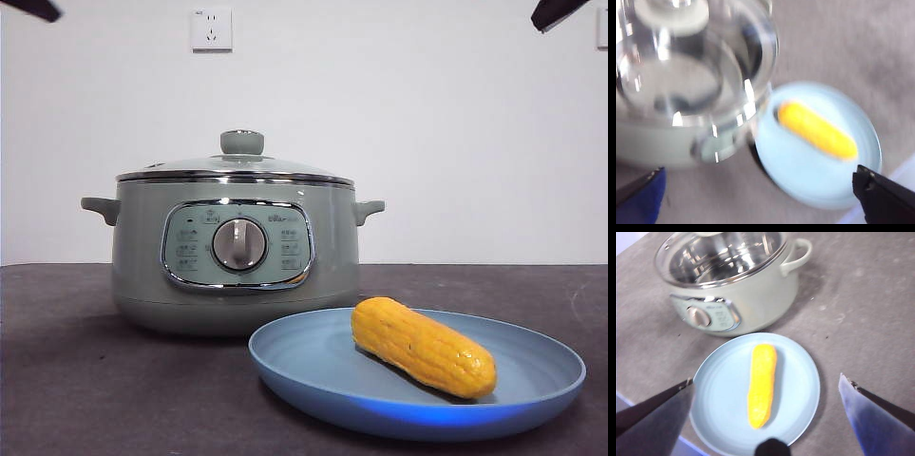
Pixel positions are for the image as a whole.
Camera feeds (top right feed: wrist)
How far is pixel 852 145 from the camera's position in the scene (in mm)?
424

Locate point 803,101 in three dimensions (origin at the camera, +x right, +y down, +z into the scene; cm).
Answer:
(6.2, -1.7, 47.4)

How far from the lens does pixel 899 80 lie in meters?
0.570

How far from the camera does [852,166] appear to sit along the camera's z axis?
0.435 metres

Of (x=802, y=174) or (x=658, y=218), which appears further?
(x=802, y=174)

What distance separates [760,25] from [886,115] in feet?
0.964

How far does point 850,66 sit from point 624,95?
398mm

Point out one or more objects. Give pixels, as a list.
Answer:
- lid (673, 34)

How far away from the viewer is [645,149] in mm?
291

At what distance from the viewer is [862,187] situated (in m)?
0.125

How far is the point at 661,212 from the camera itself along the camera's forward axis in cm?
34.2

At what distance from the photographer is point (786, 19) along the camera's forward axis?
1.892ft

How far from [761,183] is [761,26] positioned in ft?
0.684

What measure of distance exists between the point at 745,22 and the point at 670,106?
5.86 inches

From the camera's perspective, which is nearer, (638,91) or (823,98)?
(638,91)

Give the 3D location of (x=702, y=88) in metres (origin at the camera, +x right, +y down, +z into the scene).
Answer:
(-0.090, -0.034, 0.409)

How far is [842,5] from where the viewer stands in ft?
2.124

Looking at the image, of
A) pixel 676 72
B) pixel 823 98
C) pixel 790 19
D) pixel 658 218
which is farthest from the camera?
pixel 790 19
